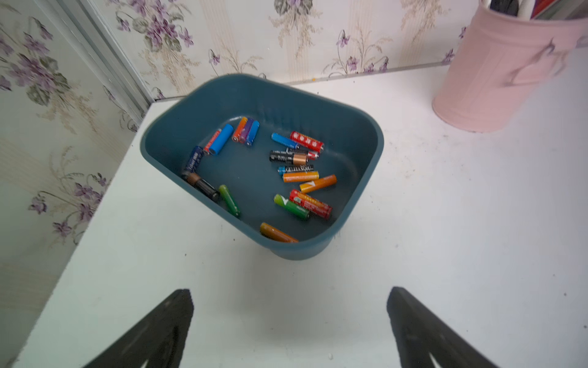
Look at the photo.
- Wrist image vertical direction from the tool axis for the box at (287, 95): Up
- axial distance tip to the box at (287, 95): 9 inches
